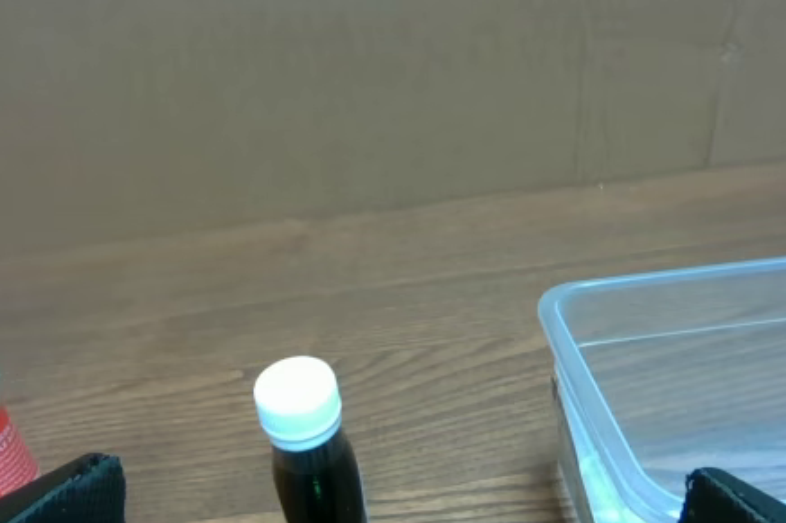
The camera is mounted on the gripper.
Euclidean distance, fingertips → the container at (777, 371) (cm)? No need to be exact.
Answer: Estimated at 34 centimeters.
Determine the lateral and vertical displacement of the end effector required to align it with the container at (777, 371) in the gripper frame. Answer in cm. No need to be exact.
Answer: It's 22 centimeters right and 13 centimeters down in the gripper's frame.
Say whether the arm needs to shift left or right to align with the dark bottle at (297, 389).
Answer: Left.
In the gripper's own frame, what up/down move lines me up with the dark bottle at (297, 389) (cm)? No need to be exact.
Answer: Move the gripper 5 centimeters down.
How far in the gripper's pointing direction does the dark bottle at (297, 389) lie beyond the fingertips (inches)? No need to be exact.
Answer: 4 inches from the fingertips.
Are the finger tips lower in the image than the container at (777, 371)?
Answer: Yes.
